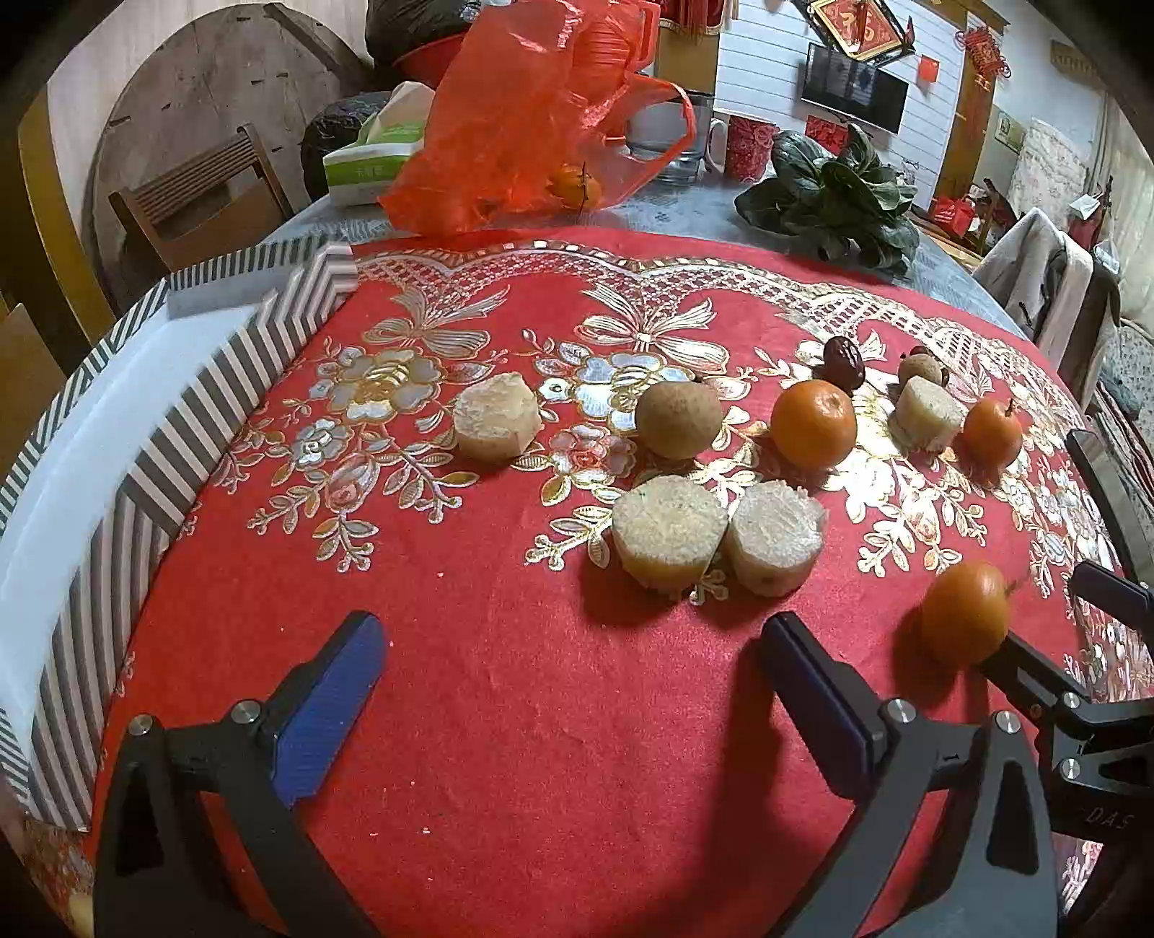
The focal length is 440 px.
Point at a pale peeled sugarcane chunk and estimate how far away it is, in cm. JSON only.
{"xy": [667, 525], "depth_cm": 11.1}
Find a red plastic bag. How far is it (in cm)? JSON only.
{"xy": [518, 125], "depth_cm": 20.0}
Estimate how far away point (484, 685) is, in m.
0.104
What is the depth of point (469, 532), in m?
0.130
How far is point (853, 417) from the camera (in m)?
0.129
